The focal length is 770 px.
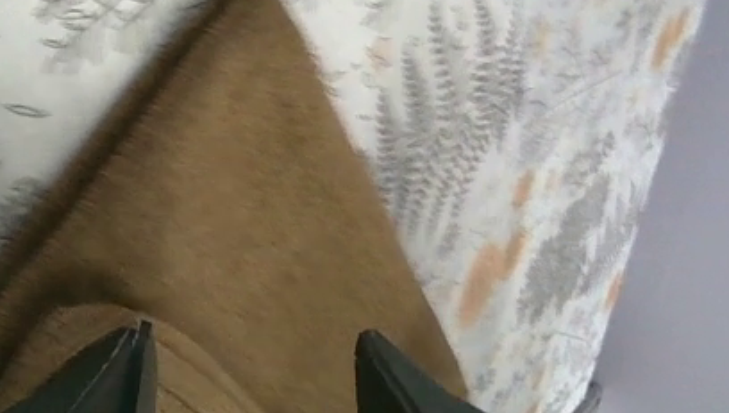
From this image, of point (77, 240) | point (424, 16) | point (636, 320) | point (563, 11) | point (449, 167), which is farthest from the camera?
point (636, 320)

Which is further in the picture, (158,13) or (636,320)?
(636,320)

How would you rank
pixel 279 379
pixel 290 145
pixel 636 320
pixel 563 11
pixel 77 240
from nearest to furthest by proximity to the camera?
pixel 77 240
pixel 290 145
pixel 279 379
pixel 563 11
pixel 636 320

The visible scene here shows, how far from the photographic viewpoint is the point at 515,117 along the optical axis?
36.7cm

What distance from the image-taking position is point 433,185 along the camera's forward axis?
1.024 feet

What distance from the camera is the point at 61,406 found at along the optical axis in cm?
9.3

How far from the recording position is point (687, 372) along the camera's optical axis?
2.634 ft

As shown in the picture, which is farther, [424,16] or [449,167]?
[449,167]

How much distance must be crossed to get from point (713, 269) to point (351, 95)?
2.055 ft

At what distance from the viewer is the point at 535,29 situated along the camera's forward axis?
0.356 meters

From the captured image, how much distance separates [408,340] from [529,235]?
179 mm

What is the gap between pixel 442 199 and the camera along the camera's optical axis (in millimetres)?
323

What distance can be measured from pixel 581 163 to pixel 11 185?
40.7cm

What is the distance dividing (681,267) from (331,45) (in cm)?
64.6

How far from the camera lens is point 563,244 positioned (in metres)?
0.518

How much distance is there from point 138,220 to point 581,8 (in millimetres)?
301

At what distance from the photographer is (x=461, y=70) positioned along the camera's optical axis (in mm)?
303

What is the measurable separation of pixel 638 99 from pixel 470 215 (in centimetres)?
26.6

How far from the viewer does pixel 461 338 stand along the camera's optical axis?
1.327 ft

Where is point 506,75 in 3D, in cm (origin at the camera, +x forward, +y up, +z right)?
(34.3, 5.6, 5.9)

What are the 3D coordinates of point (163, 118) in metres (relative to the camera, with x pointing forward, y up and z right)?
(0.160, 0.019, -0.043)

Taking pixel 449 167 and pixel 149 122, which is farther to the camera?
pixel 449 167

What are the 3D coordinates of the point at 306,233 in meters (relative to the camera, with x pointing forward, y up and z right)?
(0.218, -0.008, -0.017)
